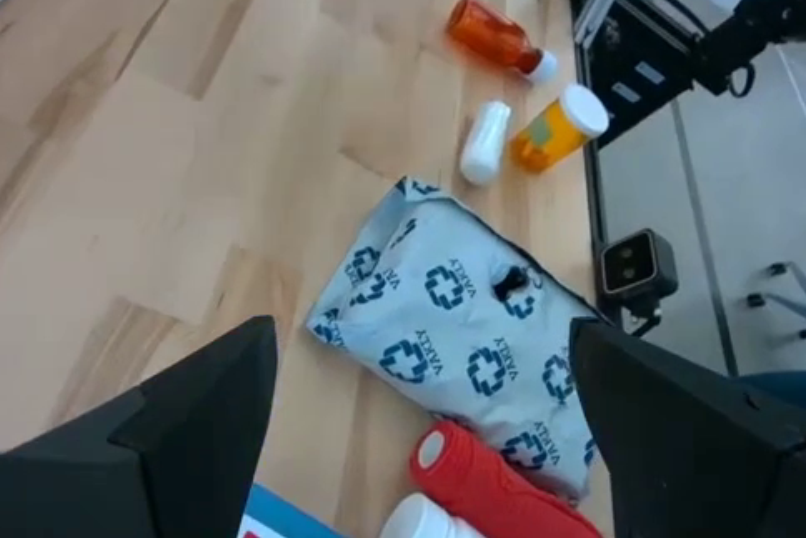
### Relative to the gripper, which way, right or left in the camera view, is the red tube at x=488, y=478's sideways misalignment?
right

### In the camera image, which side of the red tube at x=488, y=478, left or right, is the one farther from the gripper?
right

